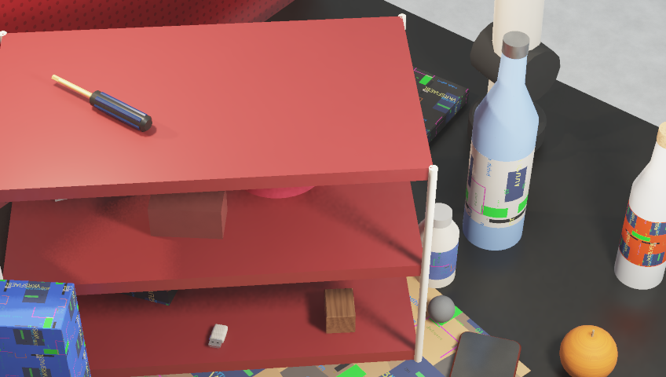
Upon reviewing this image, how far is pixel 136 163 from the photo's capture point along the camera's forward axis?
1344 millimetres

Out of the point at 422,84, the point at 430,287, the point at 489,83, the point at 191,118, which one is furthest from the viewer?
the point at 422,84

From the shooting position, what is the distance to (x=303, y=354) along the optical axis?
1531 mm

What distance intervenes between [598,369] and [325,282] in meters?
0.339

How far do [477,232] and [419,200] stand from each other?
0.107 m

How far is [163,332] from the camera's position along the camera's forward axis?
61.15 inches

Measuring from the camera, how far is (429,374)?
1533 mm

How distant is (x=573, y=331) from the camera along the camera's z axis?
4.962ft

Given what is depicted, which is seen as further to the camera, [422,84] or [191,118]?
[422,84]

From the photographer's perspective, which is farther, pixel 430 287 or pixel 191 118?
pixel 430 287

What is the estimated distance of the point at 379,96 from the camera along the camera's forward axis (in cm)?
142.5

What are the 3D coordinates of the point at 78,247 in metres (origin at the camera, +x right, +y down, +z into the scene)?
(-0.276, 0.064, 1.456)

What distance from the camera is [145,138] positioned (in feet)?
4.500

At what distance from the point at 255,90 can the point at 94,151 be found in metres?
0.187

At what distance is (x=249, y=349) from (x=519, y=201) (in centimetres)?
37.6

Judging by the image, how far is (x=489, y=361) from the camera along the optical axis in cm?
153.6

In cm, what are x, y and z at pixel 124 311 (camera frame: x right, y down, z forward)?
(-24.5, 14.5, 157.7)

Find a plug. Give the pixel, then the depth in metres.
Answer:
(217,335), 1.541 metres
